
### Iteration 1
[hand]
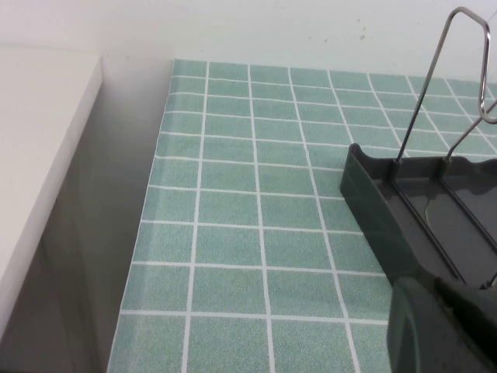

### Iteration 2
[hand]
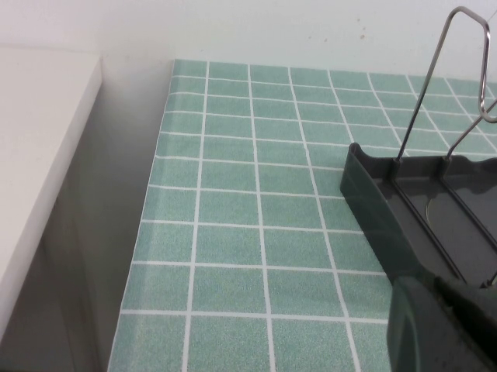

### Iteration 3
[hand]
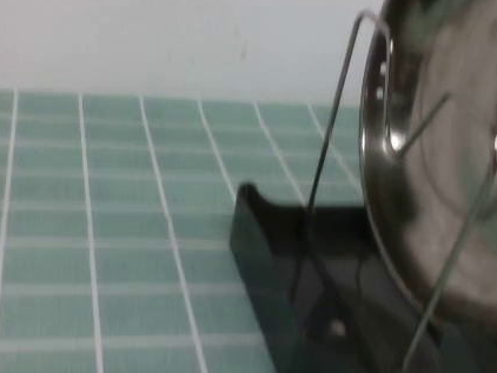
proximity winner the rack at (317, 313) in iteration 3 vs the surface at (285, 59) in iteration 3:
rack at (317, 313) in iteration 3
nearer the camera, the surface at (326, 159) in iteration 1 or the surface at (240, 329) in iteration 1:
surface at (240, 329) in iteration 1
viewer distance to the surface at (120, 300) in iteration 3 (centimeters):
39.7
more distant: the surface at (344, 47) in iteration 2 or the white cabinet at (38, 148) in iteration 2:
surface at (344, 47) in iteration 2
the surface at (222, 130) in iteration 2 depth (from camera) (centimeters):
49.4
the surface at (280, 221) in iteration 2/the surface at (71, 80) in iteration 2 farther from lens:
surface at (71, 80) in iteration 2
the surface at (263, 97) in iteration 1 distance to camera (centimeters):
56.1
